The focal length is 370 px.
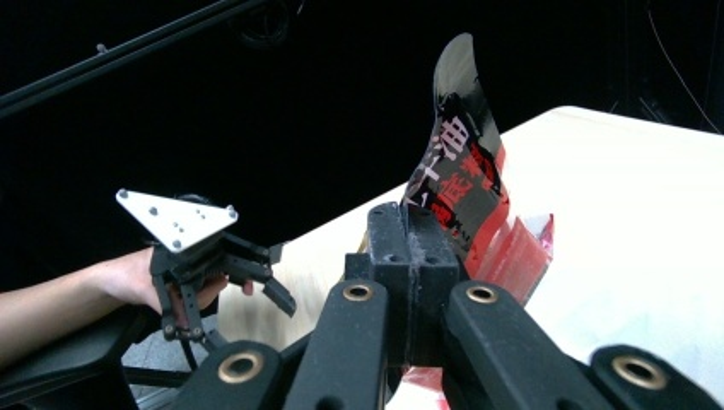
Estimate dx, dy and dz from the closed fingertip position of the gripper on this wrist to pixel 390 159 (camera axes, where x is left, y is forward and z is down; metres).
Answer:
(-0.083, 1.090, -0.153)

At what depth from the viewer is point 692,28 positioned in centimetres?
107.5

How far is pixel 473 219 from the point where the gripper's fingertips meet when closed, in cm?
3.6

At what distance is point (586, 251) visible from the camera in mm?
339

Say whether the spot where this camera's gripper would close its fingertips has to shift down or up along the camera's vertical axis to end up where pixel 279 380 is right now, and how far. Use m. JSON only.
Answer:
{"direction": "down", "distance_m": 0.019}

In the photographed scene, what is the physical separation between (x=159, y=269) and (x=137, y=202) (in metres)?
0.065

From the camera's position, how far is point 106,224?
106.1 centimetres

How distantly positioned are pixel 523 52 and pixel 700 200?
99.2 centimetres

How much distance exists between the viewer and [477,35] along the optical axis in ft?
3.667

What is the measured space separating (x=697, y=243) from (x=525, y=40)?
3.446 feet

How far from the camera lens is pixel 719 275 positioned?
0.276 meters

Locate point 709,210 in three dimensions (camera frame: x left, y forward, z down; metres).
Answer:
(-0.308, 0.326, 0.005)

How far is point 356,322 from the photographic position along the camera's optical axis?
0.062 meters

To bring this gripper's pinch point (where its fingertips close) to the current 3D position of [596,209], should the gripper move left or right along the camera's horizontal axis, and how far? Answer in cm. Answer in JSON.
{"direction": "right", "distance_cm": 23.2}

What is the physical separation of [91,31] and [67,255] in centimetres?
63.8

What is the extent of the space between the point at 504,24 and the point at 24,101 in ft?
4.173

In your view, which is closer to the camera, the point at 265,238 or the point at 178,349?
the point at 265,238

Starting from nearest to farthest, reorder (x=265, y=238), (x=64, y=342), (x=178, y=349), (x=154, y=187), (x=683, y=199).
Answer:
(x=683, y=199), (x=64, y=342), (x=154, y=187), (x=265, y=238), (x=178, y=349)

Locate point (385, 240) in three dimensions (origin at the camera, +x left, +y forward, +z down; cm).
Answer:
(-0.5, 8.7, 0.8)

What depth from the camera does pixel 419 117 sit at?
117.2 cm

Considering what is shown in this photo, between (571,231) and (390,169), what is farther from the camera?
(390,169)

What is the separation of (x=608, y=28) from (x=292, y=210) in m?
1.187

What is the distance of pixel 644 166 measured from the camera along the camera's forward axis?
0.404 m

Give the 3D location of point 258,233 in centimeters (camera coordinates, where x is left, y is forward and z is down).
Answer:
(32.7, 118.2, 9.0)

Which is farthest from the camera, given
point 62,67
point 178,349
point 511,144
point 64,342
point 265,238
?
point 178,349

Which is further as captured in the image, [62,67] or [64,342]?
[62,67]

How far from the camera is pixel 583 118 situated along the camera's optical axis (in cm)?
53.6
